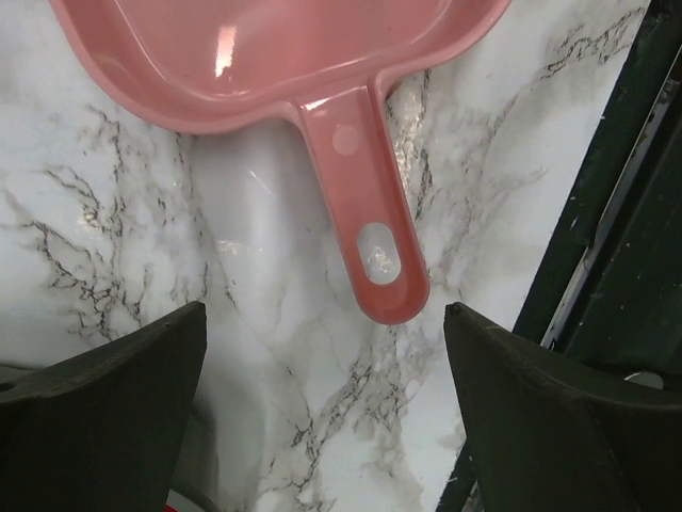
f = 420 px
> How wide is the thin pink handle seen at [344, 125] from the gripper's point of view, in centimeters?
2.5
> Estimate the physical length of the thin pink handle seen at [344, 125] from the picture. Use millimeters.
79
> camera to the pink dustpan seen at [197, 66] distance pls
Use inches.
5.9
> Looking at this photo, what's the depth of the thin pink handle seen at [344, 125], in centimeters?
13.0
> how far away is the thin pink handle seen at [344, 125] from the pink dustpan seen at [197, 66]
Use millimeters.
63
